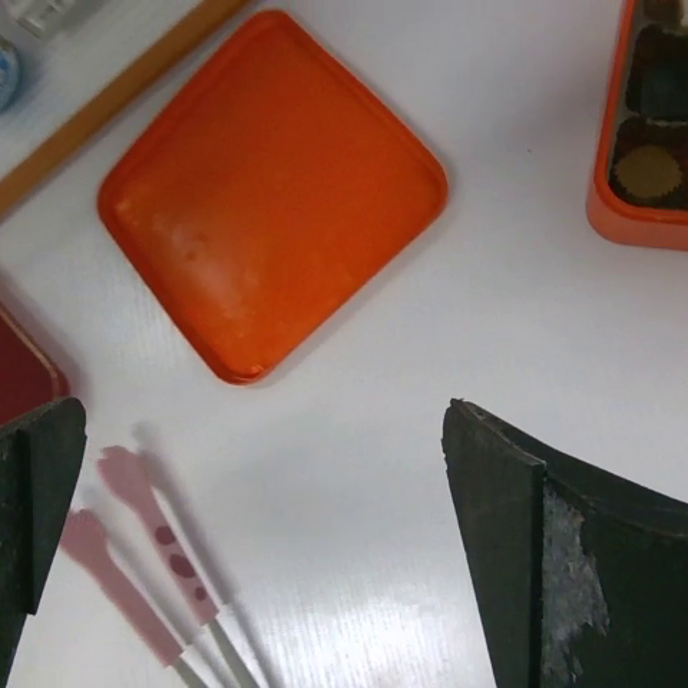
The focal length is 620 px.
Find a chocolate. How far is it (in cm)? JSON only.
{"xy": [670, 96], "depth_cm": 28.7}
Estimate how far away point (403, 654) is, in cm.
35.0
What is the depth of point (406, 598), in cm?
35.2
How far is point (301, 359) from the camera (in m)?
0.385
